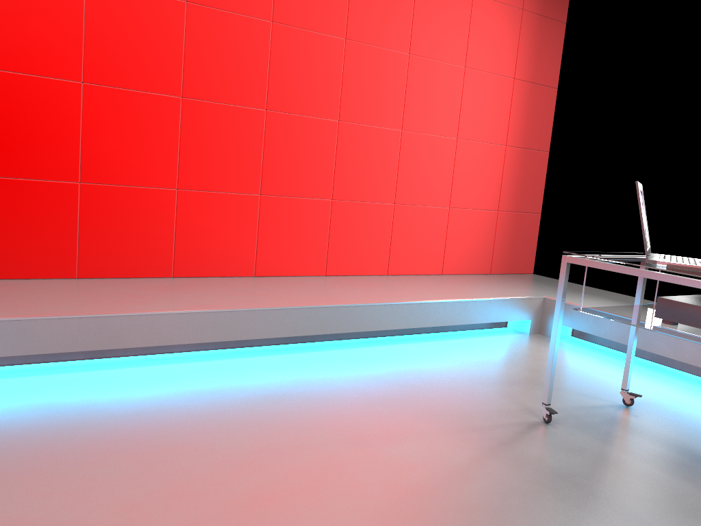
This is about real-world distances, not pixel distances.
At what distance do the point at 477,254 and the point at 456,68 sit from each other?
1.38 meters

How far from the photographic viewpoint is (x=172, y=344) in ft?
8.80

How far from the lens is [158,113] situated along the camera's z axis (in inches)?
128

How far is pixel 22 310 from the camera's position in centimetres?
246

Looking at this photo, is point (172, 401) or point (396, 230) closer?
point (172, 401)

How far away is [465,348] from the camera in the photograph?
345cm

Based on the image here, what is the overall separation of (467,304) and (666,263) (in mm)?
1584

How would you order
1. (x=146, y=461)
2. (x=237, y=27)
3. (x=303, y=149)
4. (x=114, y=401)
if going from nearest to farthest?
(x=146, y=461), (x=114, y=401), (x=237, y=27), (x=303, y=149)

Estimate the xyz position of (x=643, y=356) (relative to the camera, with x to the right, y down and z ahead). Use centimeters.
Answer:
(173, 55, 359)

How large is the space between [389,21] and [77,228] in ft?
7.56

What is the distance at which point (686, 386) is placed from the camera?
310 cm

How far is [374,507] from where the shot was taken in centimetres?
169

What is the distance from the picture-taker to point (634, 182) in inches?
169

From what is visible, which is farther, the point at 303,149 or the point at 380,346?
the point at 303,149

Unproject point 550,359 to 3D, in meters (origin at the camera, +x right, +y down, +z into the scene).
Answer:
(0.79, 0.38, 2.41)

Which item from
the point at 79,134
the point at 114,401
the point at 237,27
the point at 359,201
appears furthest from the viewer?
the point at 359,201

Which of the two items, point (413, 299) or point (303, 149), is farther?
point (303, 149)

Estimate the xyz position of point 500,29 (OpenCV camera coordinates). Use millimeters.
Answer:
(1091, -1700, 4428)

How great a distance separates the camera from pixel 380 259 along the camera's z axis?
13.8 ft

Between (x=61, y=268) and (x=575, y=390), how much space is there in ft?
8.63

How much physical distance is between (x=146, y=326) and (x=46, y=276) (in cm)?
86

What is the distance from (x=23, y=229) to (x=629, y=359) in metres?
2.94

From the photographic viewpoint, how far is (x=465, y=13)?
4.24 m
